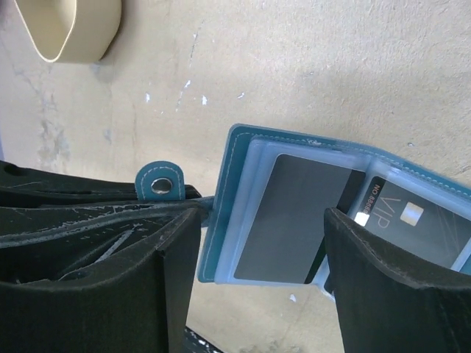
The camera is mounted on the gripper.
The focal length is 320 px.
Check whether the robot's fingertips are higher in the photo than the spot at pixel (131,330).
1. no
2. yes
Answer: 2.
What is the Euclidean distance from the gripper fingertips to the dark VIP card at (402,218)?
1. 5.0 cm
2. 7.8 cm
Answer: 2.
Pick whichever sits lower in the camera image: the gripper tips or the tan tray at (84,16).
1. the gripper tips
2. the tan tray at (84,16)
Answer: 1.
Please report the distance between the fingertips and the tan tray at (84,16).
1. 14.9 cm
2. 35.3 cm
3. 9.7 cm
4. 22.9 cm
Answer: 4.
